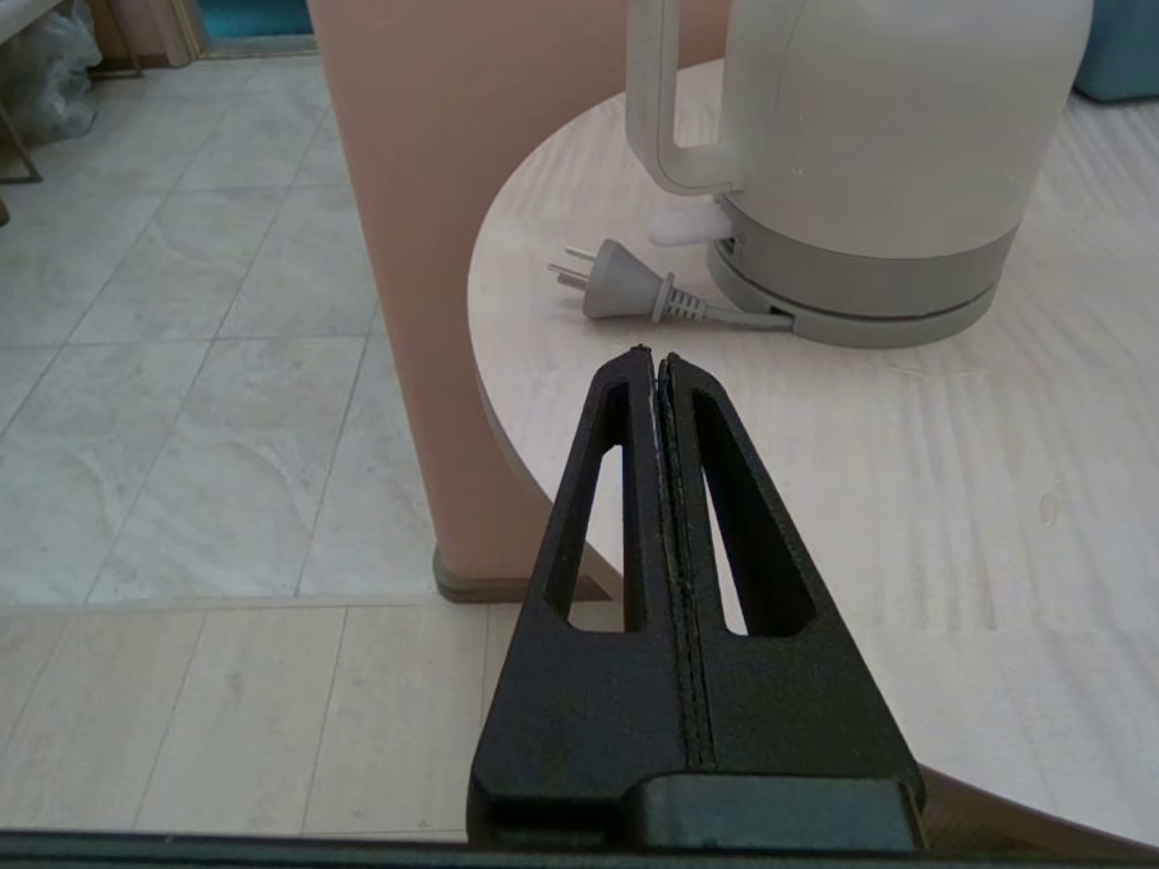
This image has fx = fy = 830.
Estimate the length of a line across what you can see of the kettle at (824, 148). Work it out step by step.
Actual size ≈ 15.7 cm
Edges: (633, 148), (1045, 148)
Size in pixels = 1045 - 633 = 412 px
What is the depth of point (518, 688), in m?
0.077
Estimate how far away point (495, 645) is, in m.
1.052
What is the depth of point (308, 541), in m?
1.171
